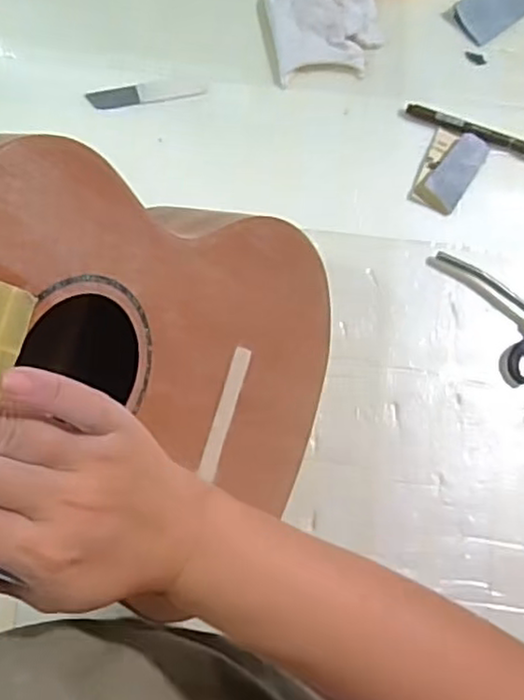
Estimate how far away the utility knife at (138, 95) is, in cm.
57.8
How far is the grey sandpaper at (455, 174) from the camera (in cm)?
55.4
